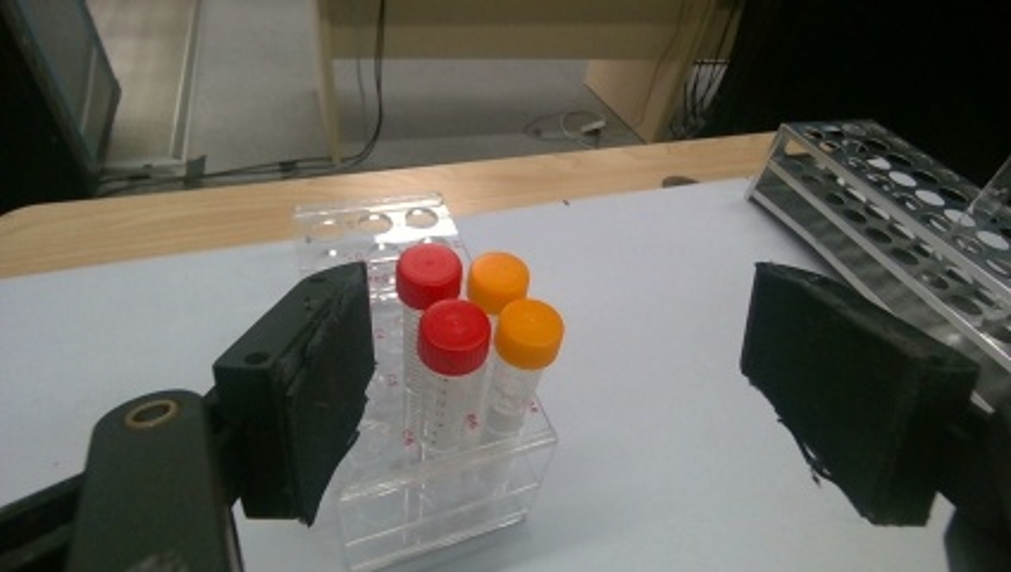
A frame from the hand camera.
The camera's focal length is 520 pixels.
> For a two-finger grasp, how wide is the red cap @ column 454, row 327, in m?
0.019 m.
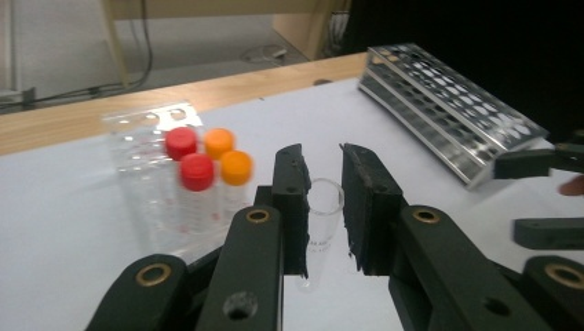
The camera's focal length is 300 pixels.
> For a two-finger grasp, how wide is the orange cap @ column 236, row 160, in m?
0.018 m.
